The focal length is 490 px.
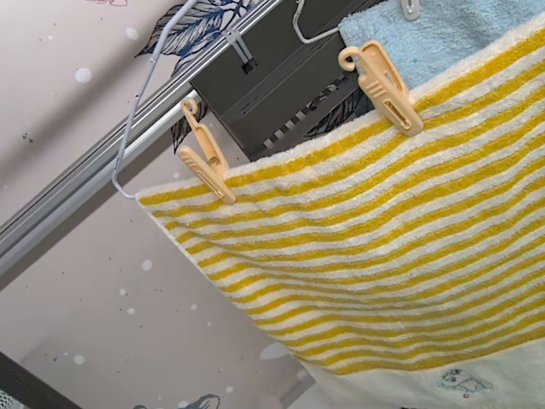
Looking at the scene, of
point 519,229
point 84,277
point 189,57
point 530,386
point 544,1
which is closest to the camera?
point 519,229

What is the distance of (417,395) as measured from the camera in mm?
485

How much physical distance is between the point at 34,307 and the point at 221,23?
395 mm

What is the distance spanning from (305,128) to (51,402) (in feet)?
0.990

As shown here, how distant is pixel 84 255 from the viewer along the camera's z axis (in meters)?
0.629

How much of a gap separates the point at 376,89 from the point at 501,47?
2.70 inches

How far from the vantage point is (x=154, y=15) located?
572 mm

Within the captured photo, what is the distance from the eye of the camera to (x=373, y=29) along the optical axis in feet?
1.395

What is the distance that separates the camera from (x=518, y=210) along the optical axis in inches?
12.61

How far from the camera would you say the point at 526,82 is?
10.35 inches

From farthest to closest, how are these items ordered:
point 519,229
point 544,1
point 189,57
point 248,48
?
point 189,57 > point 248,48 > point 544,1 > point 519,229

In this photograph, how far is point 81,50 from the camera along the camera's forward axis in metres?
0.562

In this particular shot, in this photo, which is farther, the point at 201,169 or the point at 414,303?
the point at 414,303

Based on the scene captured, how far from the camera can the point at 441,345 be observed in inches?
16.60

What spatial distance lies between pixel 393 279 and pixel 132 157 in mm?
324

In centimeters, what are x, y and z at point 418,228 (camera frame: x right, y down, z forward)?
(10.3, 1.5, 34.0)

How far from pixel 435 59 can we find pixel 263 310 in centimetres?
26.6

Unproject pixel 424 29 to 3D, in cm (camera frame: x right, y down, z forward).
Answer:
(13.2, -14.2, 42.0)

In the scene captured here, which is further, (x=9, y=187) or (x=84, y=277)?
(x=84, y=277)

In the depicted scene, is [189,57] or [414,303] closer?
[414,303]

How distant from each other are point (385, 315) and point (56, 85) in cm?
42.2

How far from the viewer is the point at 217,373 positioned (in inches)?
28.69

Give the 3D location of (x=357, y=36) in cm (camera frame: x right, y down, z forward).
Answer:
(7.7, -13.9, 43.4)
